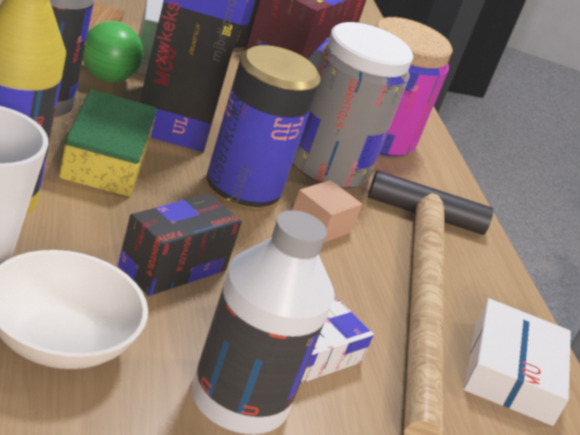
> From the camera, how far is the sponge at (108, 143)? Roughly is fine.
~81 centimetres
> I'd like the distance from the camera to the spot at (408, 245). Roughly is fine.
~89 centimetres
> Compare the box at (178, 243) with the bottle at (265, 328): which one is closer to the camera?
The bottle
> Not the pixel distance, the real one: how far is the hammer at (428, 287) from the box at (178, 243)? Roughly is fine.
~20 centimetres
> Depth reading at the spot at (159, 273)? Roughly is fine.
~72 centimetres
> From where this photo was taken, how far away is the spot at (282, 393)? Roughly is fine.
~64 centimetres
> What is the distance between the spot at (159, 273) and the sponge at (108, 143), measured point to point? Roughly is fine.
~14 centimetres
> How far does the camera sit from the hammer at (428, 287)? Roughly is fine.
~80 centimetres
